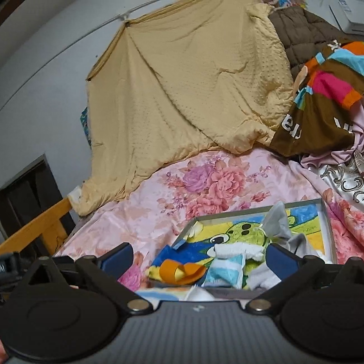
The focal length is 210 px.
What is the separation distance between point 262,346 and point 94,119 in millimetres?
1388

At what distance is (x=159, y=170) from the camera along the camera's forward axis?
88.5 cm

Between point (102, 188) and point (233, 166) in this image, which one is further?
point (102, 188)

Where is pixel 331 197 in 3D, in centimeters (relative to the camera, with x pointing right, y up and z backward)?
(34.5, -3.1, -39.0)

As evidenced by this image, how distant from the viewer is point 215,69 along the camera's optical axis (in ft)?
3.25

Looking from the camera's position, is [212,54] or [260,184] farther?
[212,54]

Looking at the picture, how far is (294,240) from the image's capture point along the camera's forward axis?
0.837 ft

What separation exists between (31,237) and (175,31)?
1.30 metres

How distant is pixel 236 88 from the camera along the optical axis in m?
0.94

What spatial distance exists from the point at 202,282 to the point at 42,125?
173.4 centimetres

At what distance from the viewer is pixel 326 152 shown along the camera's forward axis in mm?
483

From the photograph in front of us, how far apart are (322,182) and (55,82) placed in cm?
179.2

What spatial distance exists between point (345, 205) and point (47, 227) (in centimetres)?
91.0

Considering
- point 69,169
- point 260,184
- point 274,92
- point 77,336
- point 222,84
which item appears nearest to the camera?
point 77,336

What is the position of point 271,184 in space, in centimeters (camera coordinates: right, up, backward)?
(28.0, -0.5, -60.7)

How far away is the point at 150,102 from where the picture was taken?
3.396 ft

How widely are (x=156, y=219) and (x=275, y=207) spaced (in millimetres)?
433

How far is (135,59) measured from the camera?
1.09m

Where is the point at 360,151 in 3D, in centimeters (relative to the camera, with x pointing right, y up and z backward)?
(47.9, 9.4, -40.4)

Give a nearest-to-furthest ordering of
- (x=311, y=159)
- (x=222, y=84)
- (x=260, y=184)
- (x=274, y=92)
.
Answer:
1. (x=311, y=159)
2. (x=260, y=184)
3. (x=274, y=92)
4. (x=222, y=84)

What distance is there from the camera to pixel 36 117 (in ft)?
4.54

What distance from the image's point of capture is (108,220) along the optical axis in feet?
2.10
